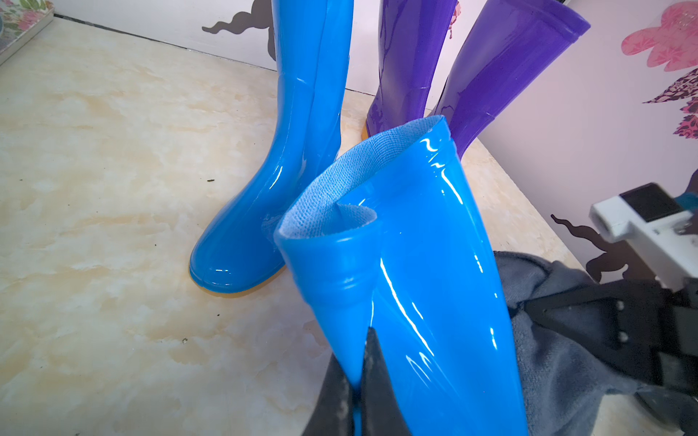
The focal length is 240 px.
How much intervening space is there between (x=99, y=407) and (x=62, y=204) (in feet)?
0.566

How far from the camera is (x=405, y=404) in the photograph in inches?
4.29

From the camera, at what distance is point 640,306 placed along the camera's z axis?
0.587ft

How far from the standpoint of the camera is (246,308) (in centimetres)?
22.6

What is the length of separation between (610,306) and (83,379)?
0.391 metres

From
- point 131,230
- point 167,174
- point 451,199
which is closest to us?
point 451,199

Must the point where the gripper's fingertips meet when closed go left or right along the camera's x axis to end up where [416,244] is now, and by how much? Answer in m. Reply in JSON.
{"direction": "right", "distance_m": 0.032}

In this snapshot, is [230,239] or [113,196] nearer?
[230,239]

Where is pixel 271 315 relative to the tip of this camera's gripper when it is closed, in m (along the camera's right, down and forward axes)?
(-0.076, 0.043, 0.135)

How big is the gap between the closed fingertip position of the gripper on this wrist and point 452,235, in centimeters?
6.7

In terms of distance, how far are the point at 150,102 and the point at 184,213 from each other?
0.193 metres

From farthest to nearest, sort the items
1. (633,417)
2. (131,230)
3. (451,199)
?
(633,417), (131,230), (451,199)

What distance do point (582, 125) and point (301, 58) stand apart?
677mm

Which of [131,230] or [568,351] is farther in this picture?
[131,230]

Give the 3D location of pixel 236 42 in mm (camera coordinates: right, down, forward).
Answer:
(-235, -319, 496)

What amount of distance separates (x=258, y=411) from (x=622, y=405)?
455 mm

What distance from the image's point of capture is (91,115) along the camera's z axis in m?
0.290

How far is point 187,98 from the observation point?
1.214 ft

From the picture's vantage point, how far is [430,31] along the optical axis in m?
0.272

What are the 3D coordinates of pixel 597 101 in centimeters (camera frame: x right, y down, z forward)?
(54.1, -22.4, 53.4)

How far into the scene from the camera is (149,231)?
236 millimetres

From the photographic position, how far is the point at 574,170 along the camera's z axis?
1.862ft

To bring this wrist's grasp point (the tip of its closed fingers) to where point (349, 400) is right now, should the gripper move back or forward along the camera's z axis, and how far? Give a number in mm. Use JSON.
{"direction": "back", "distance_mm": 29}

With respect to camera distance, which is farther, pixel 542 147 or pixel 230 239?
pixel 542 147

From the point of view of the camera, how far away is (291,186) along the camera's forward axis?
0.241 metres

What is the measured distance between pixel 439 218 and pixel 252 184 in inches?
6.95

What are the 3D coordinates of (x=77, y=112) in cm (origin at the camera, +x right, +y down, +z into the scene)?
(-32.2, -10.6, 28.5)
